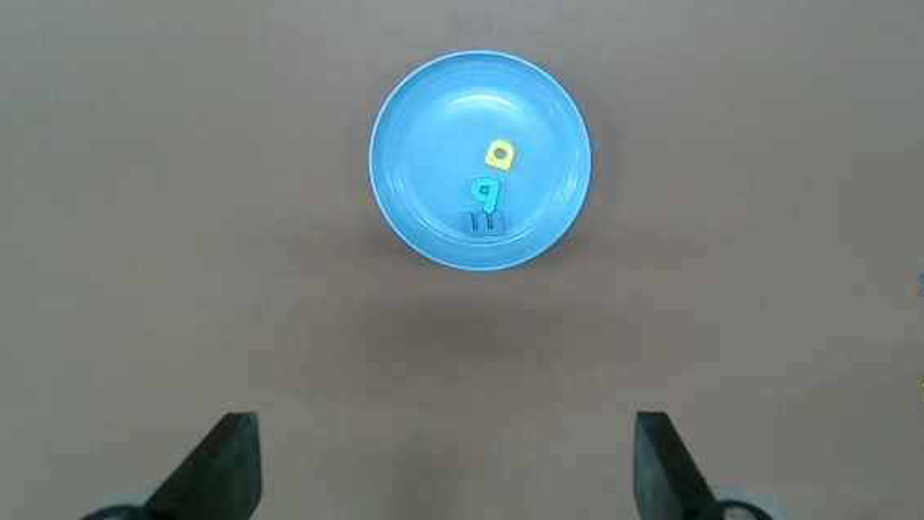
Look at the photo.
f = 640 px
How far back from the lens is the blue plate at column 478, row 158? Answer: approx. 58.2 centimeters
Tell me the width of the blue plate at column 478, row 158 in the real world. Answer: approx. 19.6 centimeters
